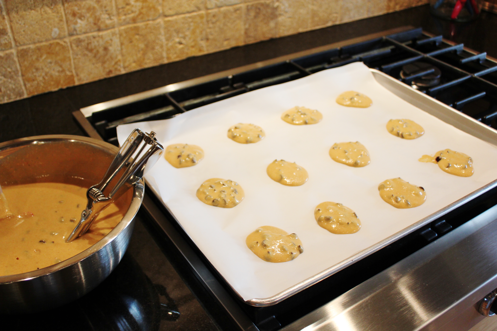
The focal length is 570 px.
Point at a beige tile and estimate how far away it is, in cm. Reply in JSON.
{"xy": [45, 67], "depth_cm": 92.7}
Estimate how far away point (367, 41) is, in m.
1.09
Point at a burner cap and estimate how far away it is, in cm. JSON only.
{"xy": [423, 77], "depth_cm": 99.8}
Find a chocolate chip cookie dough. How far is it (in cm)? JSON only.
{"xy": [274, 244], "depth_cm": 69.9}
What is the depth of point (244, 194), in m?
0.78
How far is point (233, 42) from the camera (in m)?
1.10
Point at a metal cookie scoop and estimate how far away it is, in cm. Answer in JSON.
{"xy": [125, 179], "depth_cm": 65.1}
